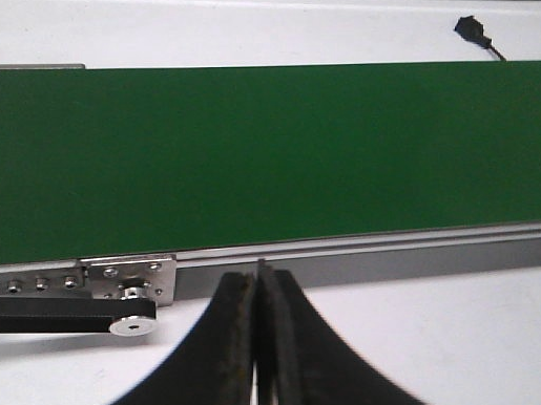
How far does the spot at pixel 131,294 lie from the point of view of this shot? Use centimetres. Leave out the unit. 30.4
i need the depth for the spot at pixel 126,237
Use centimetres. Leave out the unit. 29.4
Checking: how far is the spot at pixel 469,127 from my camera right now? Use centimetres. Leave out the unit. 38.6
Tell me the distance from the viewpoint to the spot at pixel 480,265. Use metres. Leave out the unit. 0.395
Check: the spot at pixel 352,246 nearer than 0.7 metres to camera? Yes.
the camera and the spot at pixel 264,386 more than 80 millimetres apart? Yes.
